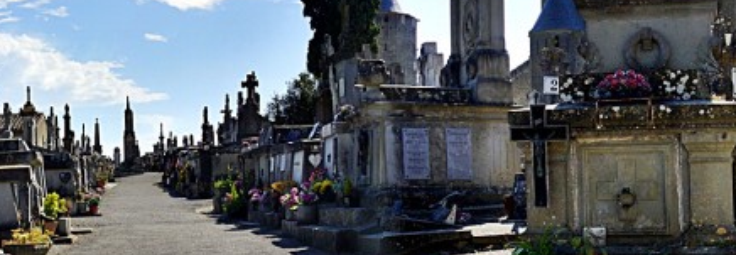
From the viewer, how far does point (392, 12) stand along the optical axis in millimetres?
74983

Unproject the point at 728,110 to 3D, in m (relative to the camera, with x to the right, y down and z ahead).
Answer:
(3.10, -0.15, 10.15)

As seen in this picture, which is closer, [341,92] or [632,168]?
[632,168]

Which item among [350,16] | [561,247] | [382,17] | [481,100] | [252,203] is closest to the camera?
[561,247]

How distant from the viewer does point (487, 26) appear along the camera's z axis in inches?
803

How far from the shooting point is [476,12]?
20.9 metres

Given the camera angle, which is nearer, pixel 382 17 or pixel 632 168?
pixel 632 168

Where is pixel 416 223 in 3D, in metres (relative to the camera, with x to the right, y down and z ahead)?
(0.68, 1.36, 16.79)

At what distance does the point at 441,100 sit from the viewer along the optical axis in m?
19.6

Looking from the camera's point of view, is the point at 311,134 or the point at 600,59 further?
the point at 311,134

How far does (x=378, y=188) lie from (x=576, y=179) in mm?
8594

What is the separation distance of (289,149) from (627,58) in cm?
1706

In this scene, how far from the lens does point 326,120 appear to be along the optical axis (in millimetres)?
28573

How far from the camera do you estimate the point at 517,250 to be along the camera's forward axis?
10.0m

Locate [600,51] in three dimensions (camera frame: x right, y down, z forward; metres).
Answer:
(2.23, -0.73, 11.33)

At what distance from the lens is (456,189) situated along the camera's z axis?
760 inches

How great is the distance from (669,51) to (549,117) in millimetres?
1483

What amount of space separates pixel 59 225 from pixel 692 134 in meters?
13.0

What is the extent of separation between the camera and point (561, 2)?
55.4 metres

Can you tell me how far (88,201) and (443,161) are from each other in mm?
13632

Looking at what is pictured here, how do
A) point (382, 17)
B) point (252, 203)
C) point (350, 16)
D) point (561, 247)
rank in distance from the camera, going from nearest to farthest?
1. point (561, 247)
2. point (252, 203)
3. point (350, 16)
4. point (382, 17)

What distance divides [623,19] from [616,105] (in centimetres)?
118

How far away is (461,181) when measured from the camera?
766 inches
